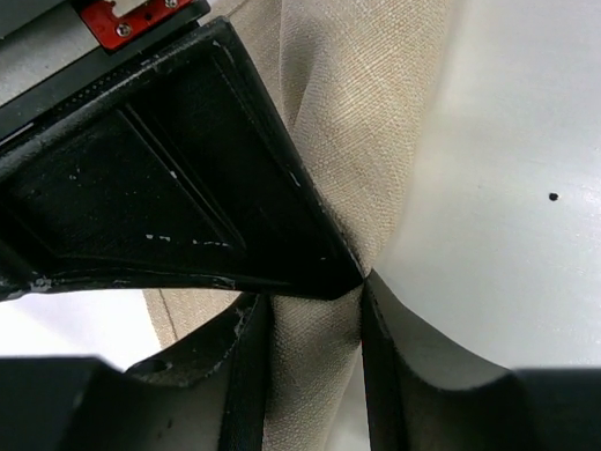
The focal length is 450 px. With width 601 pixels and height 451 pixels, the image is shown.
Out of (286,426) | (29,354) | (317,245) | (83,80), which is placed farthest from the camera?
(29,354)

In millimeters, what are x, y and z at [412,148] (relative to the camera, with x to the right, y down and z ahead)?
(34, -23, 136)

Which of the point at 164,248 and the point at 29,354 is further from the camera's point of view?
the point at 29,354

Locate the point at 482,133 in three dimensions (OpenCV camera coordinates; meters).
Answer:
(0.054, -0.027, 0.133)

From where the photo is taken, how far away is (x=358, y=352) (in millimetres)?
148

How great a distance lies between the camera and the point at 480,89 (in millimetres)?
133

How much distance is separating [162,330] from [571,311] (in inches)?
6.05

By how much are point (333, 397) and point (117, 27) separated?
11.4 centimetres

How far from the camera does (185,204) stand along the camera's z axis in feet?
0.323

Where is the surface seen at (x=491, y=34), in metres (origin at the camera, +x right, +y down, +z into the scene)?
(0.057, -0.057, 0.131)

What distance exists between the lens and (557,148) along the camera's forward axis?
0.122m

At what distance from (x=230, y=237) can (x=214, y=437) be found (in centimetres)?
4.5

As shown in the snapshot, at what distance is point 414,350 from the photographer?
0.278 feet

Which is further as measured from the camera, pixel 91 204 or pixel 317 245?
pixel 317 245

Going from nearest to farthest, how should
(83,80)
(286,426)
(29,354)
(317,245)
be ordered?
(83,80)
(317,245)
(286,426)
(29,354)

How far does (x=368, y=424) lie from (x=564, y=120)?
0.366 feet

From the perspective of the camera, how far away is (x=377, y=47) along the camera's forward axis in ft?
0.406

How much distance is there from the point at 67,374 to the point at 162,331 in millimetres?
165

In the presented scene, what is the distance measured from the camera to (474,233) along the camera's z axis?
13.4 cm

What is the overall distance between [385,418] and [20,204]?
0.088 m

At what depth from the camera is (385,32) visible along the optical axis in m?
0.123

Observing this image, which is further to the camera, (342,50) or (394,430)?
(342,50)

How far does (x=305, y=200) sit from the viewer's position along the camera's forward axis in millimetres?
109
